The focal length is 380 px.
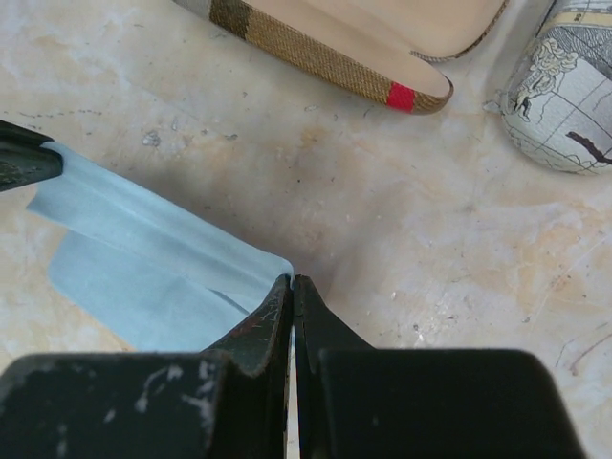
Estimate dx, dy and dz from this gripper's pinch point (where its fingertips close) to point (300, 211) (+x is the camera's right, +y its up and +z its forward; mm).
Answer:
(1, 30, 36)

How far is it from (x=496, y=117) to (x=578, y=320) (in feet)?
0.331

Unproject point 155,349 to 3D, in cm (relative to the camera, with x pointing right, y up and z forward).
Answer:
(-7.7, -6.0, 19.1)

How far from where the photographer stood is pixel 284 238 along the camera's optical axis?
0.610 feet

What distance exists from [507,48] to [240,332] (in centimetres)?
17.9

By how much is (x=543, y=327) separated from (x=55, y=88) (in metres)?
0.277

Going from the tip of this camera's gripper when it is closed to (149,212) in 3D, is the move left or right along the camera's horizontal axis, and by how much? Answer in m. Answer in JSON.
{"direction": "left", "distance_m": 0.062}

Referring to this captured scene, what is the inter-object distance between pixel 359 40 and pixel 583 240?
0.141m

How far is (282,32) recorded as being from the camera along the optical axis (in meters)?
0.133

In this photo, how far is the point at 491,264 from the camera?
0.174m

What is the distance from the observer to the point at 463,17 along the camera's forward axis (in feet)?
0.583

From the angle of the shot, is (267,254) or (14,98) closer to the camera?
(267,254)

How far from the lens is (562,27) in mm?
140

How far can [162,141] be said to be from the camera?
0.637 ft

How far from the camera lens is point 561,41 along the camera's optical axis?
140 mm

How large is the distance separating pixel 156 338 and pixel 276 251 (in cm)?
7.7

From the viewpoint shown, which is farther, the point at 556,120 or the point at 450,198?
the point at 450,198

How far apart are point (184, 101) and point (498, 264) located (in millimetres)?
175

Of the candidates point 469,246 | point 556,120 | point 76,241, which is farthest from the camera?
point 76,241

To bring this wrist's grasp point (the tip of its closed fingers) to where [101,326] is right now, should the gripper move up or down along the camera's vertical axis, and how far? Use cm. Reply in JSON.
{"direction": "down", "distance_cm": 2.9}

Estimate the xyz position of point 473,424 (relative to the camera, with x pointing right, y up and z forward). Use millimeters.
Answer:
(14, -16, 30)

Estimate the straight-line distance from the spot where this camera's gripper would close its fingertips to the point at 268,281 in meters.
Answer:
0.014

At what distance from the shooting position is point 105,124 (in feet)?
0.650

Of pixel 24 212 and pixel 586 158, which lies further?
pixel 24 212

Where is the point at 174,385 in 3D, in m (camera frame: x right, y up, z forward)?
(-0.011, -0.013, 0.032)

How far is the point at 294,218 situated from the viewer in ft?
0.608

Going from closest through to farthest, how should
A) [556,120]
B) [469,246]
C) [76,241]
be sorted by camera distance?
1. [556,120]
2. [469,246]
3. [76,241]
